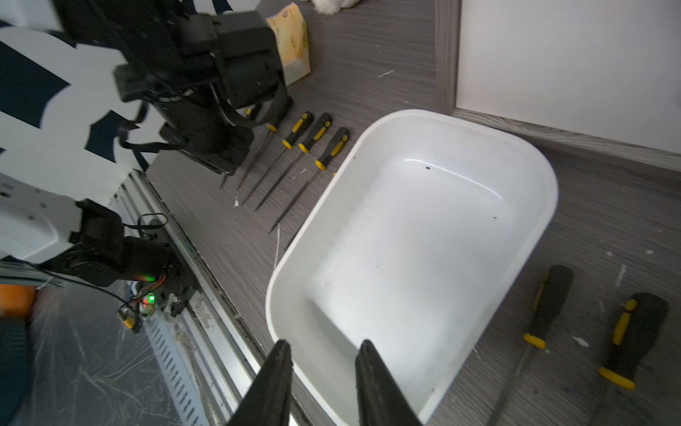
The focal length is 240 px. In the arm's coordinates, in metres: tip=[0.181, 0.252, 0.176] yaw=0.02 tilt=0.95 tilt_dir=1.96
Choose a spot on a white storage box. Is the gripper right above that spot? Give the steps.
White storage box: at (405, 240)
Where the gripper would land: (329, 351)
Offset right in the image ≈ 0.011 m
Offset up in the image ≈ 0.085 m
Image right, in the arm's axes = (cos(yaw), sin(yaw)) = (cos(0.02), sin(0.02)) = (1.000, 0.020)
Image up, in the arm's axes = (-sin(yaw), cos(yaw)) = (-0.020, 1.000)
Move = offset right × image right + offset up × image up = 0.011 × (1.000, 0.020) + 0.085 × (-0.020, 1.000) = (0.009, 0.085) m
Target = tip + move = (0.181, 0.252) + (0.009, 0.085) = (0.190, 0.337) m
Length of the move = √(0.009² + 0.085²) = 0.085 m
Lined up (within 0.02 m)? 0.085 ≥ 0.02, so no
